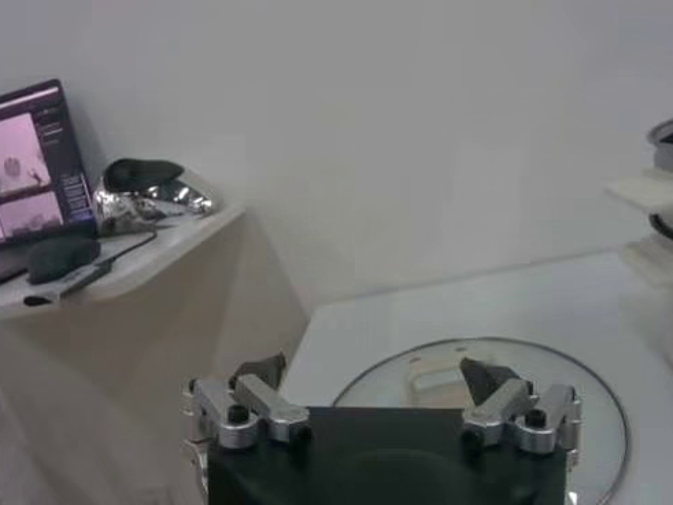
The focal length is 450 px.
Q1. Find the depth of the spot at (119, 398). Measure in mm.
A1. I'd say 908 mm.

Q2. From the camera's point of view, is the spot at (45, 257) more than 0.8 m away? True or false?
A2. false

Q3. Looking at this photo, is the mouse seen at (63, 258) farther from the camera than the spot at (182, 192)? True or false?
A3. false

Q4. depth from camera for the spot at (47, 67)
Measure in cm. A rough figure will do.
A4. 72 cm.

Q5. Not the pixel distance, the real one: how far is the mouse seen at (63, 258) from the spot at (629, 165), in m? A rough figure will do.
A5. Around 0.75 m, point to point.

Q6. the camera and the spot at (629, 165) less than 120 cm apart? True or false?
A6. true

